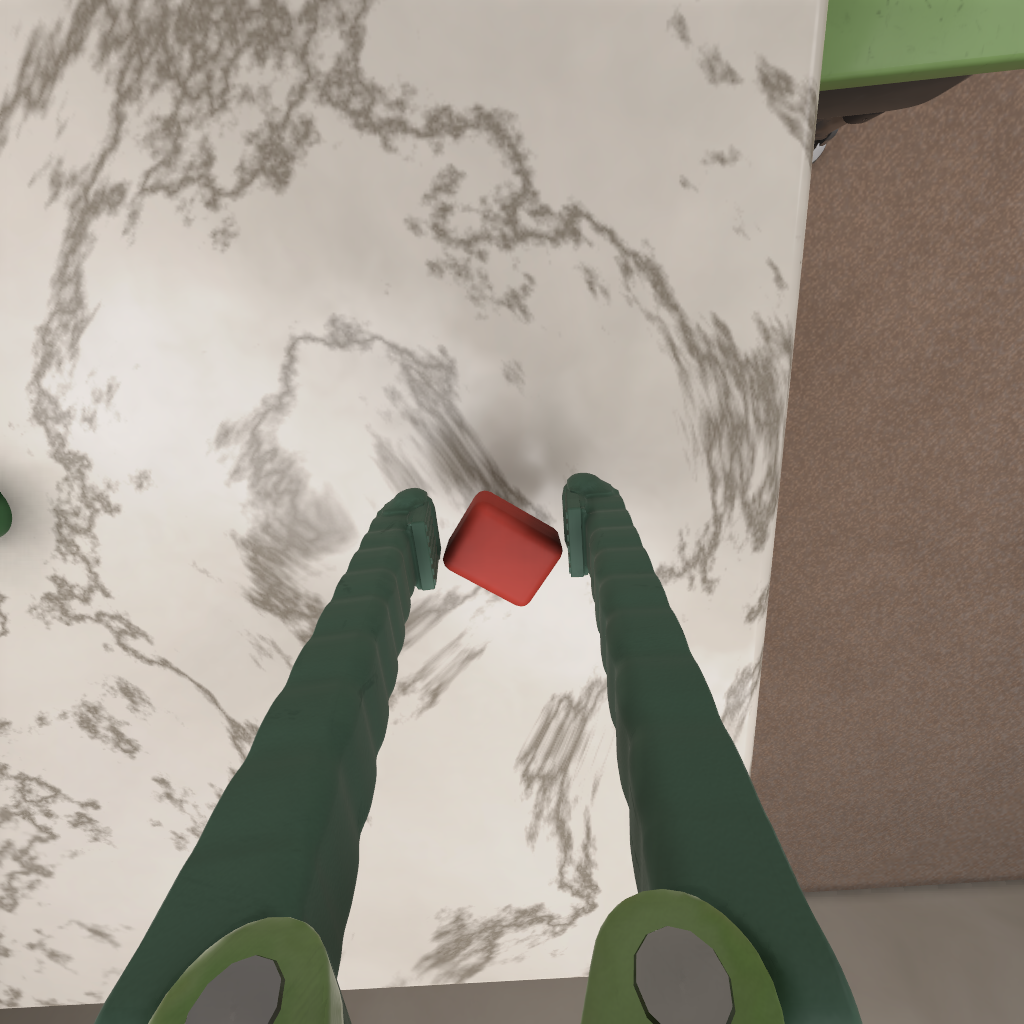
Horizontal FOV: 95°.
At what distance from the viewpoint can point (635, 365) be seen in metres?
0.272

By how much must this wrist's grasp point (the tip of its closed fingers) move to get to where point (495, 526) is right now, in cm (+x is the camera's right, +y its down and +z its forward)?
(-0.2, 0.1, -1.6)

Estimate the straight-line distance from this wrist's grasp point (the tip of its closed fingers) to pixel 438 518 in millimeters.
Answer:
81

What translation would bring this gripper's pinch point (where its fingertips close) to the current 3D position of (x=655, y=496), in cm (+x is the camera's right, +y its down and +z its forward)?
(9.8, -1.5, 6.4)

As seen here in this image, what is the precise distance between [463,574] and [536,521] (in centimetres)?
4.5

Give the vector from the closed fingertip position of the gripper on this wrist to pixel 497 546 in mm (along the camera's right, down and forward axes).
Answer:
(-1, 11, -13)

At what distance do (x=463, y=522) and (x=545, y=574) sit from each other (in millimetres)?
47

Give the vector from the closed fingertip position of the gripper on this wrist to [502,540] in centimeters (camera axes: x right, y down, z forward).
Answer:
(0.1, 0.8, -1.4)

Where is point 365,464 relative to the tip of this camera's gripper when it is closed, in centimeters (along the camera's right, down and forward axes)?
(-8.6, -3.5, 5.8)

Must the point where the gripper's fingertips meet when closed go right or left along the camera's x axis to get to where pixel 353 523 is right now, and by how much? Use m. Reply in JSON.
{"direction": "left", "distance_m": 0.098}

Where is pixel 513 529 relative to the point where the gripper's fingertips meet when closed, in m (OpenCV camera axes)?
(0.006, 0.003, -0.015)

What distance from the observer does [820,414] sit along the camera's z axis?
1.050m

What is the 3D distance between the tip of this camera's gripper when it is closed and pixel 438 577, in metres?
0.102

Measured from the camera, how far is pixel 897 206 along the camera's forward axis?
919 millimetres

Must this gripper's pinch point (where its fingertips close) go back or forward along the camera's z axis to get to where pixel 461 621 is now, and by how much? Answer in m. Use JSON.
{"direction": "forward", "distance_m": 0.094}

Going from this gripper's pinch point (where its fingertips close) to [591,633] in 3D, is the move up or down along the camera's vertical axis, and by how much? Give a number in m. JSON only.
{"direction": "down", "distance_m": 0.081}

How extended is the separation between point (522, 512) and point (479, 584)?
0.138ft

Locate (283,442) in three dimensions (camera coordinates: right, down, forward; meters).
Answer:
(-0.141, -0.043, 0.287)

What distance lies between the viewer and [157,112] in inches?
9.18

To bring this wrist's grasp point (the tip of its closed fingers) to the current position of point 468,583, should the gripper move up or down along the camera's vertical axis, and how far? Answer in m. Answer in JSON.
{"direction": "down", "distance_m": 0.043}
